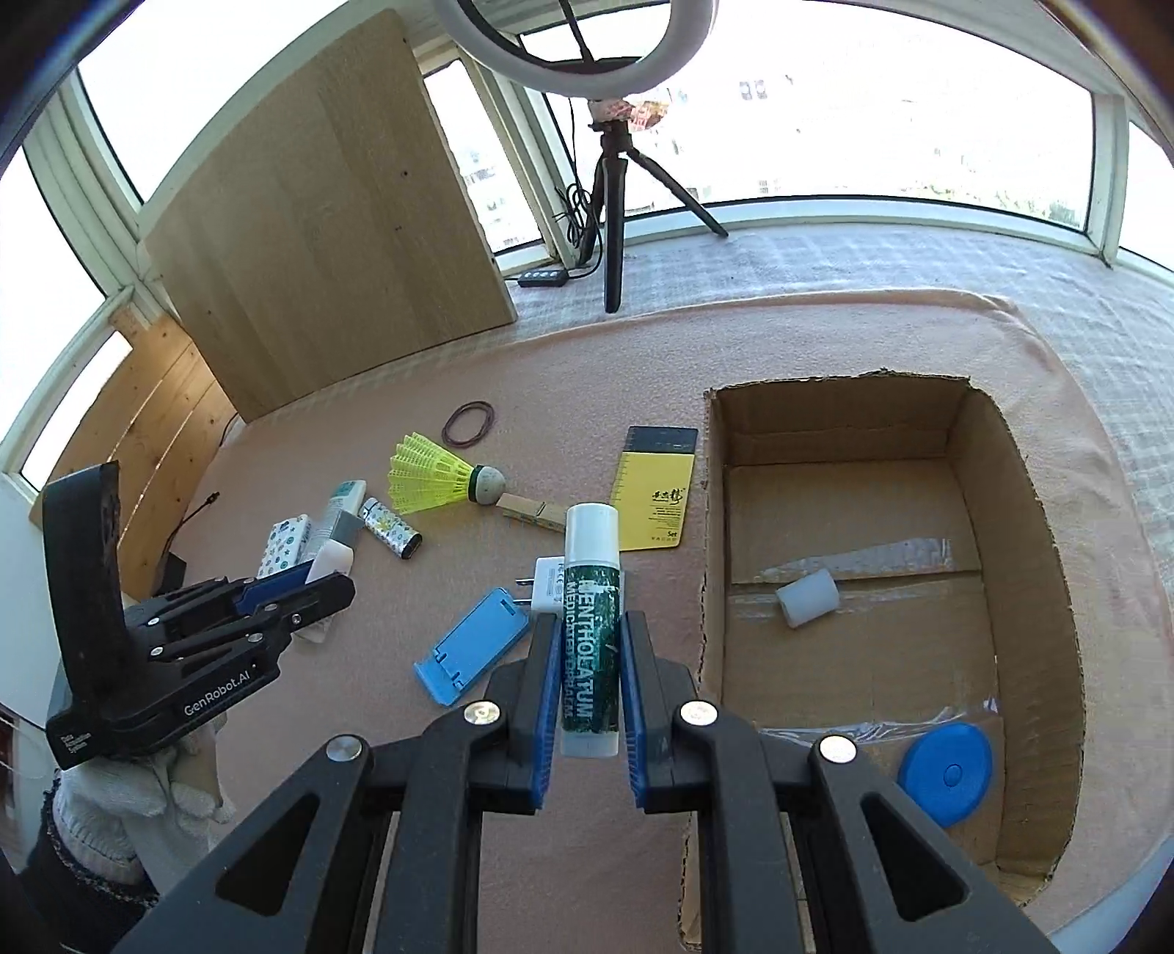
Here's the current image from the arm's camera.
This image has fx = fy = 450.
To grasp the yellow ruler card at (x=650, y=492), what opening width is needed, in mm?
49 mm

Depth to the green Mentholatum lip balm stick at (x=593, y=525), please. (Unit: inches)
5.0 in

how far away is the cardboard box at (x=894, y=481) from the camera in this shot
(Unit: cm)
22.7 cm

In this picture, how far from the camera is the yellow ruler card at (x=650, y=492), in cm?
28.5 cm

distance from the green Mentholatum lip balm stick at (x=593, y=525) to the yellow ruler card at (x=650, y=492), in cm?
16.3 cm

